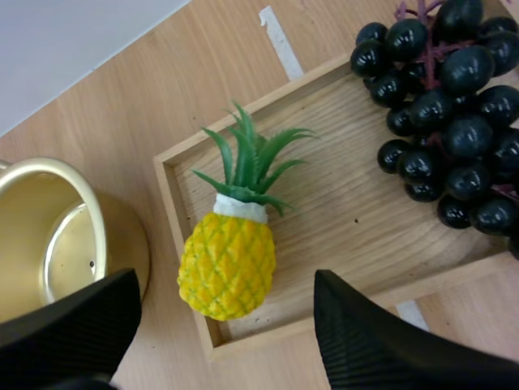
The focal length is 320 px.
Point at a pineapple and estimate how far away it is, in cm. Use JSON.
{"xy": [228, 266], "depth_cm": 17.6}
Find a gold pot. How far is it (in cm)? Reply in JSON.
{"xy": [67, 235], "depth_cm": 30.3}
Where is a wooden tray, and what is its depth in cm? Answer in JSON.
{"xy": [355, 225], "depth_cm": 21.2}
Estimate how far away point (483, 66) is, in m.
0.140
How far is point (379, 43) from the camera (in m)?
0.190
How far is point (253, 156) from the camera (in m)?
0.192
